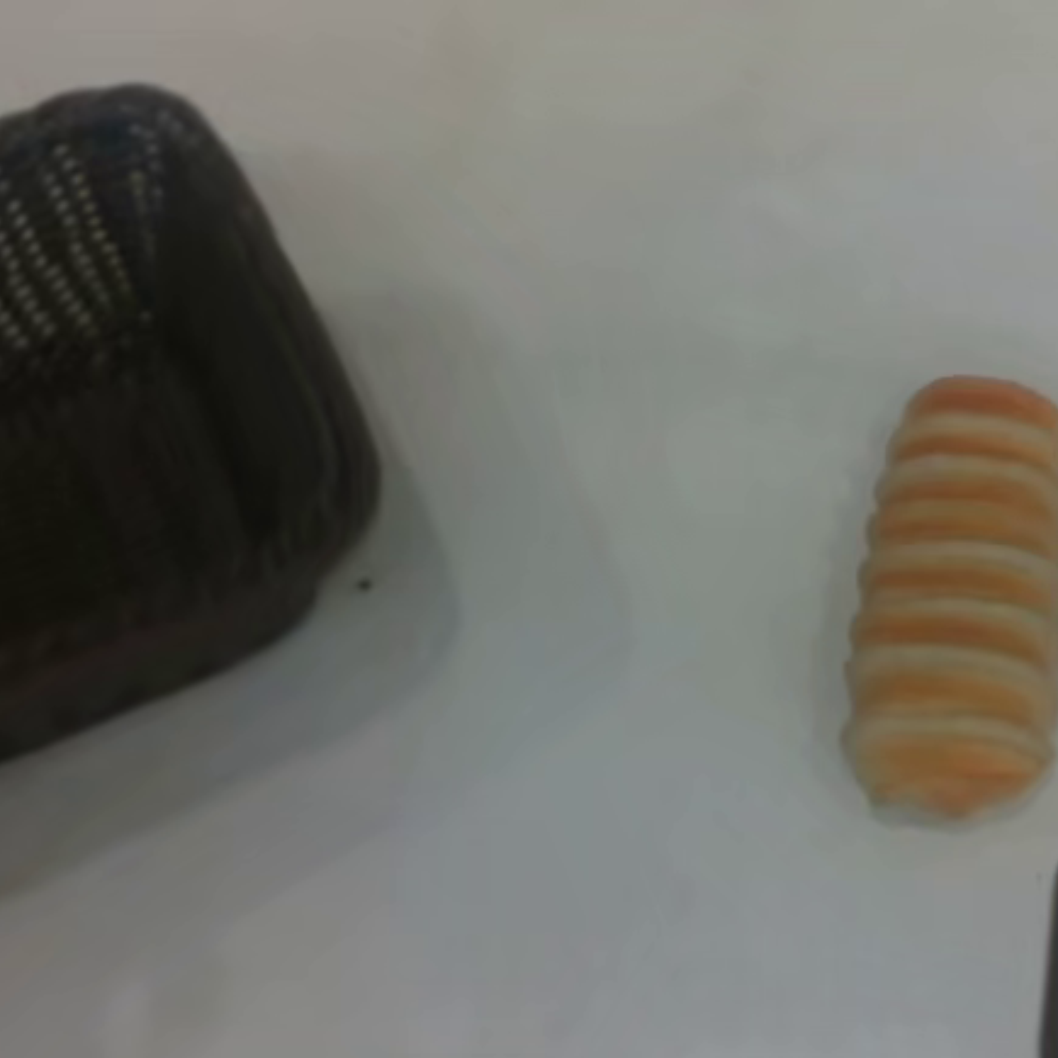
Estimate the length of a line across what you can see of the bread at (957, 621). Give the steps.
Actual size ≈ 14.1 cm
Opposite edges: (943, 813), (976, 381)
Size in pixels = √((976 − 943)² + (813 − 381)²) = 433 px
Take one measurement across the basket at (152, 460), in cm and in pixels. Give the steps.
Actual size ≈ 19.2 cm
Opposite edges: (150, 91), (150, 696)
Size in pixels = 696 − 91 = 605 px
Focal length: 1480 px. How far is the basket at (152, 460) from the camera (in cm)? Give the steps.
Depth = focal length × actual size ÷ size in pixels = 1480 × 19.2 ÷ 605 = 47.0 cm
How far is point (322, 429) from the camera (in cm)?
44.0
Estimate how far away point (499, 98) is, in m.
0.602
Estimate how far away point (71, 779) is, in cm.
47.7
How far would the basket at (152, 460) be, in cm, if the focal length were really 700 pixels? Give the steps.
Depth = focal length × actual size ÷ size in pixels = 700 × 19.2 ÷ 605 = 22.2 cm
